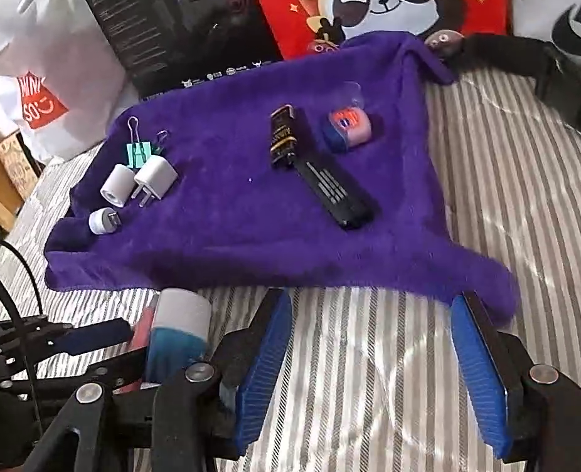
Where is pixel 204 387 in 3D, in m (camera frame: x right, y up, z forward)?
(-0.020, -0.033, 0.078)

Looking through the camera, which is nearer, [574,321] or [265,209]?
[574,321]

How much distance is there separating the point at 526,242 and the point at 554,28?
0.645 ft

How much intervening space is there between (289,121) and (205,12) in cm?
17.1

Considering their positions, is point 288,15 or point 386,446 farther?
point 288,15

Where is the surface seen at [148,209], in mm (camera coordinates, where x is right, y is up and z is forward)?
(-132, 21, 337)

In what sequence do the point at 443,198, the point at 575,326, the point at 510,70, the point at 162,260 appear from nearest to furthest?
the point at 575,326 → the point at 443,198 → the point at 162,260 → the point at 510,70

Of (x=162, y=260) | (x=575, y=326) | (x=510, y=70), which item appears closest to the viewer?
(x=575, y=326)

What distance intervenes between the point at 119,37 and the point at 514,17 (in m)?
0.433

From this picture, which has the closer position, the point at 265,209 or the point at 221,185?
the point at 265,209

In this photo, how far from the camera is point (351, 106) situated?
0.312 meters

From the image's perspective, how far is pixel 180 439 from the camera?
0.210ft

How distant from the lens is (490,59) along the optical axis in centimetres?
27.2

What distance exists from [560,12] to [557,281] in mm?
222

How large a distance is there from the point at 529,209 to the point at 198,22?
0.364 m

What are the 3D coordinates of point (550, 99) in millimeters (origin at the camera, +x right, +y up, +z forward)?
(194, 102, 230)

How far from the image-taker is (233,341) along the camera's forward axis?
96 mm

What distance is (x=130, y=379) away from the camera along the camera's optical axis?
214mm

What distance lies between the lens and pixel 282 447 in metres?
0.185

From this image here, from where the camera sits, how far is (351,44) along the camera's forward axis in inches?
12.35

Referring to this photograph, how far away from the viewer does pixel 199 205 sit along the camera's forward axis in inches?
12.27

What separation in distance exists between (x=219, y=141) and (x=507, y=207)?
0.849 feet

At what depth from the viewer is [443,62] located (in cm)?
28.1
